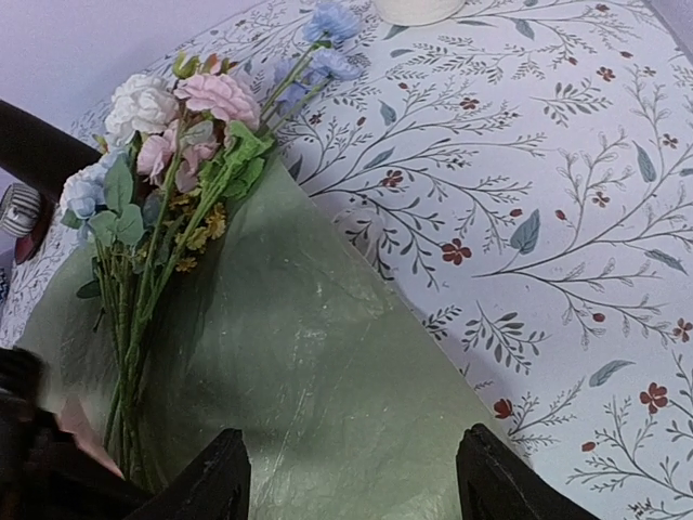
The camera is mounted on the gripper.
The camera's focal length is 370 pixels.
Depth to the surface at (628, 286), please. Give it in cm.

The depth is 18.2 cm.

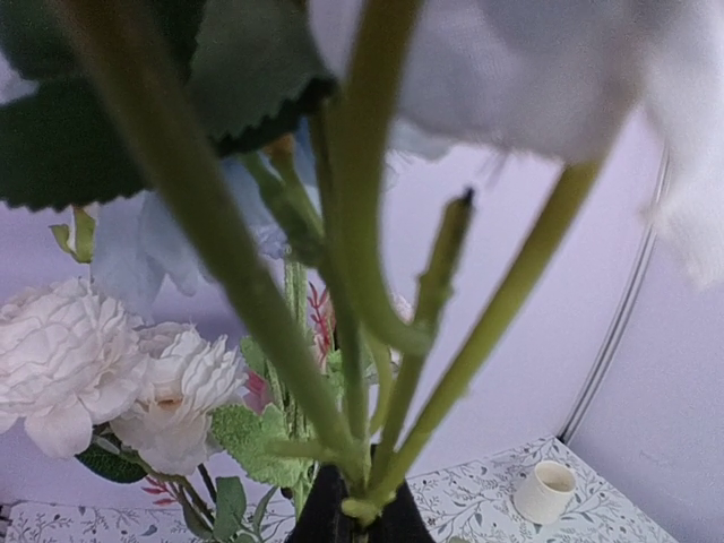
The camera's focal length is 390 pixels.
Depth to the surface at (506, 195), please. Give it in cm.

The depth is 49.3 cm.

